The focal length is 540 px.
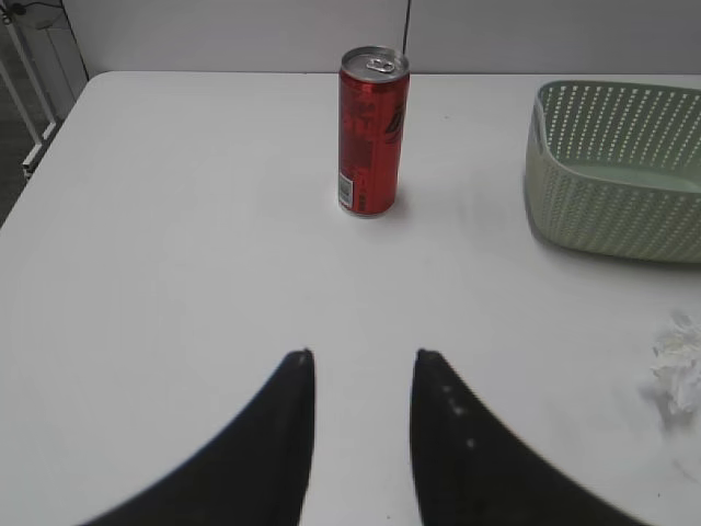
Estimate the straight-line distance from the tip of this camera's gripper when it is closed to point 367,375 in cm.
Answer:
26.3

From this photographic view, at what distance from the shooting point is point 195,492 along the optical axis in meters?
0.068

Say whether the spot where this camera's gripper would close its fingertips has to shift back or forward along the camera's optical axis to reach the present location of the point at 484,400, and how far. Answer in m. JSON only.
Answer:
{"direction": "forward", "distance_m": 0.245}

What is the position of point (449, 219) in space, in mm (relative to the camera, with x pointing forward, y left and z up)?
(488, -90, 23)

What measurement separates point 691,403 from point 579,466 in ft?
0.289

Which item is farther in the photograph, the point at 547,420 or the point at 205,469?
the point at 547,420

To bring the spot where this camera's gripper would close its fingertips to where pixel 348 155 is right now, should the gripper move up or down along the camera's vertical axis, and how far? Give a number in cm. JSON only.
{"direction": "up", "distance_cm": 10.9}

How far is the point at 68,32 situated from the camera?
25.34 inches

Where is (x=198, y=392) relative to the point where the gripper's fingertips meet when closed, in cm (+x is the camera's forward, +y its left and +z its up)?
(24.7, 10.6, -6.5)

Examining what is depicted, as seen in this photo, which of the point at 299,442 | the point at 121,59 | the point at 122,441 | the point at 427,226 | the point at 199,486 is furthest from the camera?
the point at 121,59

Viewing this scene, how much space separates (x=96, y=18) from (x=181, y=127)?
0.591 feet

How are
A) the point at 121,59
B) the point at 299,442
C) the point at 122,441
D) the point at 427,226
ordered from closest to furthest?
the point at 299,442 → the point at 122,441 → the point at 427,226 → the point at 121,59

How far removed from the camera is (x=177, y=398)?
1.194 feet

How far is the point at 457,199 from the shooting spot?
1.662 ft

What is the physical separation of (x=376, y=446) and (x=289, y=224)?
21.3 cm

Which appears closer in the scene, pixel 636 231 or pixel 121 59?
pixel 636 231

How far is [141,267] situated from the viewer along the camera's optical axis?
0.443 metres

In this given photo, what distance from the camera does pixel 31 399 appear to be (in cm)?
36.3

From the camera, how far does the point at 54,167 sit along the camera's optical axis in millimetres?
534

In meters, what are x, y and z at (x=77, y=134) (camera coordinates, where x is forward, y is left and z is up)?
(0.574, 0.288, 0.117)

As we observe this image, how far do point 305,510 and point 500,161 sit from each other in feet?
1.232

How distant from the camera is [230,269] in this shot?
1.454 feet

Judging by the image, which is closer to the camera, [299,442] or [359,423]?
[299,442]

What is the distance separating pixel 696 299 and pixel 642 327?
5.7 cm

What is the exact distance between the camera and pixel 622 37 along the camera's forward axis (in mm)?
699

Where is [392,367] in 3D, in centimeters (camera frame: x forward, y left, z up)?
(38.1, -3.0, -8.7)

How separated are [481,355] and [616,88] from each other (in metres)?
0.301
